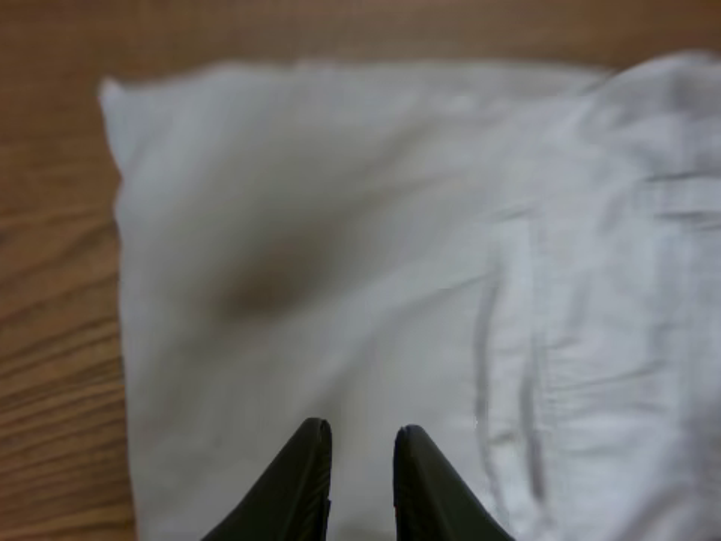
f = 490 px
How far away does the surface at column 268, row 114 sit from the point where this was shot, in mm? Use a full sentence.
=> The surface at column 268, row 114 lies at roughly 204 mm from the camera.
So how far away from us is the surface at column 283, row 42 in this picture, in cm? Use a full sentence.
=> From the viewpoint of this photo, the surface at column 283, row 42 is 20.3 cm away.
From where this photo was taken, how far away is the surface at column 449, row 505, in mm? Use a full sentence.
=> The surface at column 449, row 505 is at a depth of 62 mm.
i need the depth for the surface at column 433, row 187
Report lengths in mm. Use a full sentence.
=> The distance between the lens and the surface at column 433, row 187 is 211 mm.
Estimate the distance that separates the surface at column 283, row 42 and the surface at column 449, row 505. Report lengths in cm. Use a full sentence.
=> The direct distance between the surface at column 283, row 42 and the surface at column 449, row 505 works out to 19.4 cm.
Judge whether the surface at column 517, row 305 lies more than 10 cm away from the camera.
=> yes
